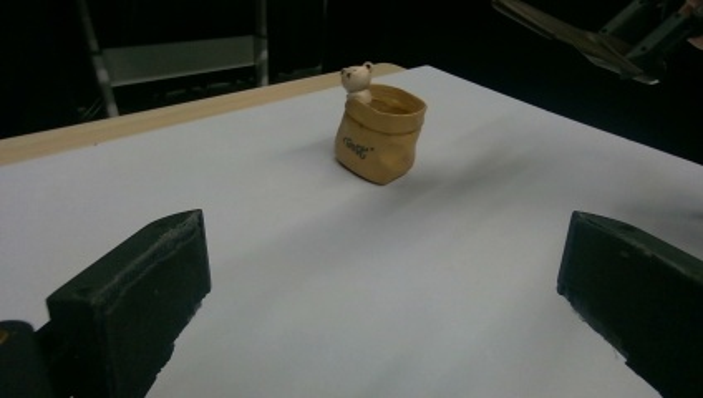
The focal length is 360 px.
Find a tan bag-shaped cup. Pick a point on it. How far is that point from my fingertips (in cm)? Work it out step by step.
Where the fingertips would meet: pixel (384, 219), depth ~ 11.2 cm
Tan bag-shaped cup: pixel (382, 123), depth ~ 32.5 cm
Ahead = object depth - fingertip depth = 32.5 - 11.2 = 21.3 cm
Right of the fingertips ~ 1.8 cm
Down from the fingertips ~ -7.4 cm
Straight-line distance = sqrt(ahead**2 + right**2 + down**2) = sqrt(21.3**2 + 1.8**2 + (-7.4)**2) = 22.6 cm
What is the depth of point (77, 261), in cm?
24.7
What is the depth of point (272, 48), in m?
2.204
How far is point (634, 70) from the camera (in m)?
0.233
